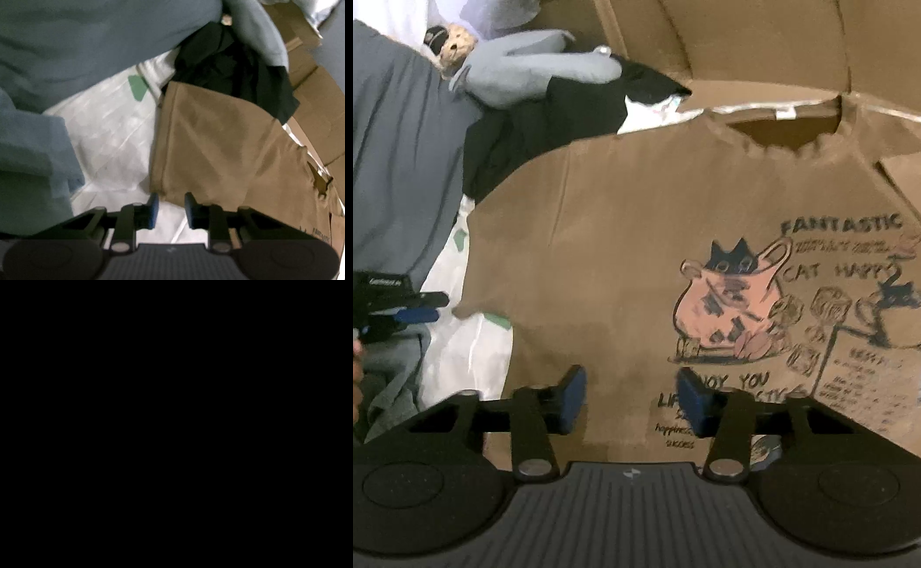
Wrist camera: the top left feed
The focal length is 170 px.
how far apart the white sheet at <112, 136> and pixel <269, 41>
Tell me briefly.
Just about 33 cm.
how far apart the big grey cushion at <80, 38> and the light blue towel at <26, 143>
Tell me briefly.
Just about 15 cm.
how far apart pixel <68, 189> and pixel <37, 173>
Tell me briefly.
Just about 4 cm.
